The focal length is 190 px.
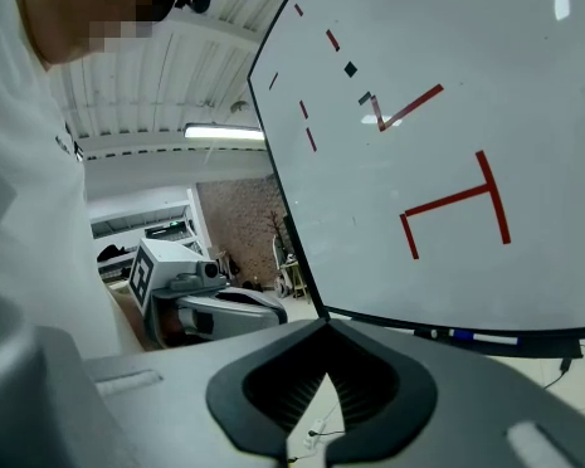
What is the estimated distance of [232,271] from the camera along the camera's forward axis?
491.6cm

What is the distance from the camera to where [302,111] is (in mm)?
411

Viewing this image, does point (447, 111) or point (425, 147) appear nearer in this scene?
point (447, 111)

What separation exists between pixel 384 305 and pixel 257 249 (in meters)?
3.869

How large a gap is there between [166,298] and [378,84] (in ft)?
1.303

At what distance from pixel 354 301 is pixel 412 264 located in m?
0.205

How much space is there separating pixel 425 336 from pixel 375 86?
44.0 centimetres

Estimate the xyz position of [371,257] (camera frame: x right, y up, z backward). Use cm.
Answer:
(15.8, -4.9, -35.7)

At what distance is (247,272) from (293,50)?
4.661 metres

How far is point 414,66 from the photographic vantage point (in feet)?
0.569

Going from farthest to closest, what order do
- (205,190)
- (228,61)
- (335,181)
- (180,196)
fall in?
(205,190) > (180,196) > (228,61) > (335,181)

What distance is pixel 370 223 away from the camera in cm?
33.7

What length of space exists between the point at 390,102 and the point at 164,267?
0.366 meters

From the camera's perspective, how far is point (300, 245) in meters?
0.594

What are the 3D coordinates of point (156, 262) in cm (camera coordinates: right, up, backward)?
(-13.3, -2.8, -17.3)

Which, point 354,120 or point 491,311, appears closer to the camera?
point 491,311

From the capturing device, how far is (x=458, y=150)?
17.0 centimetres

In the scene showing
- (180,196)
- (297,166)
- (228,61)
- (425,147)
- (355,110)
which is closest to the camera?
(425,147)

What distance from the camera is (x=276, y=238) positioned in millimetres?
3497

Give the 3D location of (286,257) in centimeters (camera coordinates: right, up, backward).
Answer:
(-11.9, -42.3, -347.3)

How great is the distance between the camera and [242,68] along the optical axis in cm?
159.6

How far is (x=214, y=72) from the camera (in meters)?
1.556

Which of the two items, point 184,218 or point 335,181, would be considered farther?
point 184,218
